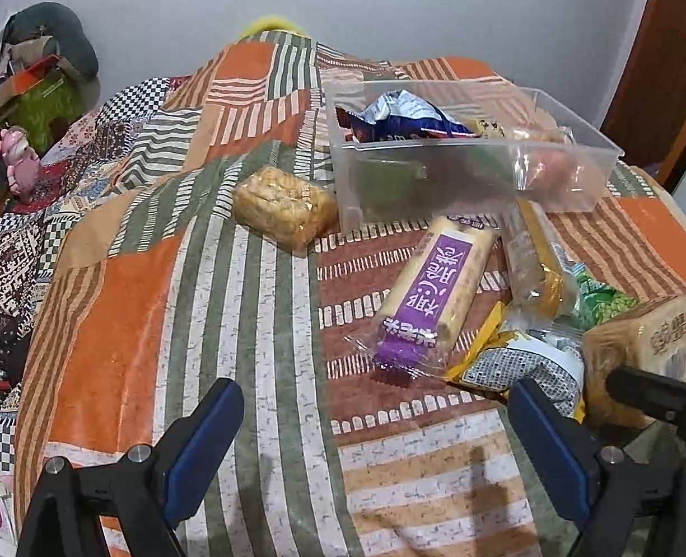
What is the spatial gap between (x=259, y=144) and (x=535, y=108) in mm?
319

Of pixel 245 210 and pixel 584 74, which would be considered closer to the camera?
pixel 245 210

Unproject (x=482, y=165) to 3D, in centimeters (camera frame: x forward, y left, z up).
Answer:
(22.6, -9.9, 8.3)

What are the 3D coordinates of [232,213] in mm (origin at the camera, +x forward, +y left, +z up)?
(275, 93, 55)

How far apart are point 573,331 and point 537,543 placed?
11.1 cm

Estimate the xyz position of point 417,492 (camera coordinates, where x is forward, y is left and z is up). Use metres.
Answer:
(0.136, -0.033, -0.100)

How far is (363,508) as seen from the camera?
0.135 m

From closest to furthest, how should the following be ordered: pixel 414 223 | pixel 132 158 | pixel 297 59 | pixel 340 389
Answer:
pixel 340 389 → pixel 414 223 → pixel 132 158 → pixel 297 59

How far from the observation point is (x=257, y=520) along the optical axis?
0.133 m

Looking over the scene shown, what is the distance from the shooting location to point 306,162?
1.124 ft

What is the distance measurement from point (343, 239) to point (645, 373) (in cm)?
21.6

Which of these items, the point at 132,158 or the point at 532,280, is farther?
the point at 132,158

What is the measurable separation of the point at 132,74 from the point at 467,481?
180.9 centimetres

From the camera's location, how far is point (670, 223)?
0.254 m

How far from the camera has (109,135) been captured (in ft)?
2.418

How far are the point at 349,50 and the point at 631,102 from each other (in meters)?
1.742

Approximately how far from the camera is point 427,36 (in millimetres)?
1325

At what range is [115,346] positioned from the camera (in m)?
0.205

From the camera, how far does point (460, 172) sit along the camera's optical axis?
0.230 meters

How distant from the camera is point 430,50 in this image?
4.551ft

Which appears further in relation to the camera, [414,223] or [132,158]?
[132,158]

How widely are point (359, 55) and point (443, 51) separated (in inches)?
16.65

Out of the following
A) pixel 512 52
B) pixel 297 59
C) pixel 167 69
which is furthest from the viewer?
pixel 512 52
